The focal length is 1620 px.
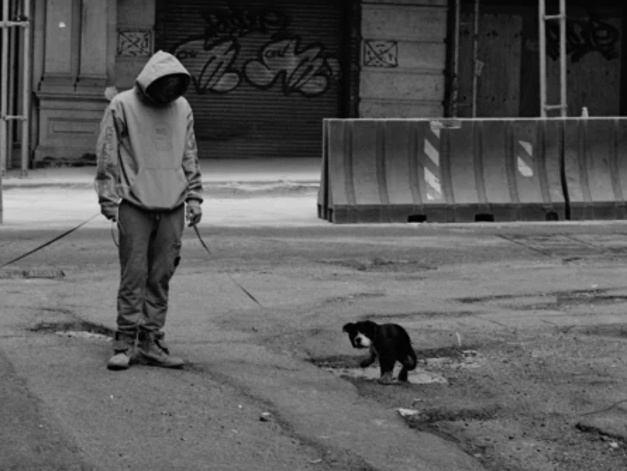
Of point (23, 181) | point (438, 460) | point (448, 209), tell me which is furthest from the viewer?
point (23, 181)

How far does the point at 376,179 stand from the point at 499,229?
1589 millimetres

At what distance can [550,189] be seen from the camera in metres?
17.4

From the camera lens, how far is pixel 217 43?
26.1m

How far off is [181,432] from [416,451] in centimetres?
106

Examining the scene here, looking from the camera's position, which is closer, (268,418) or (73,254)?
(268,418)

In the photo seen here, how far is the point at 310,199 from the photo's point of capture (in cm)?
1994

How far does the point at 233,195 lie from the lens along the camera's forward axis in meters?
20.4

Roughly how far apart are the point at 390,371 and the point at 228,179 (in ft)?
46.0

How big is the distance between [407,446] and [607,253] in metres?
7.66

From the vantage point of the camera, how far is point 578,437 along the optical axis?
24.1ft

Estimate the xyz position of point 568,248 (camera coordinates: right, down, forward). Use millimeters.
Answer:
(2292, 120, 14666)

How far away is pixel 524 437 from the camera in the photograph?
732 centimetres

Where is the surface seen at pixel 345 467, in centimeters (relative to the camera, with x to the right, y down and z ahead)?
(13, 95, 668)

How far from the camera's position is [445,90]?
26323 mm

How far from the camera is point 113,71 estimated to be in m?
24.8

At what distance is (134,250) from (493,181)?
9020 mm

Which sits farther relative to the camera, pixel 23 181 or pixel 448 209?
pixel 23 181

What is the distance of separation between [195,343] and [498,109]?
17910mm

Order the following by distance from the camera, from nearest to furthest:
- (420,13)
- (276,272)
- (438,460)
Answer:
(438,460) → (276,272) → (420,13)

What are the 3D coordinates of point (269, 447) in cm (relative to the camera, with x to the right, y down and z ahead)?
(-19, 91, 699)

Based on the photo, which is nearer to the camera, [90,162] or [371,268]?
[371,268]

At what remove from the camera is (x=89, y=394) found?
805cm
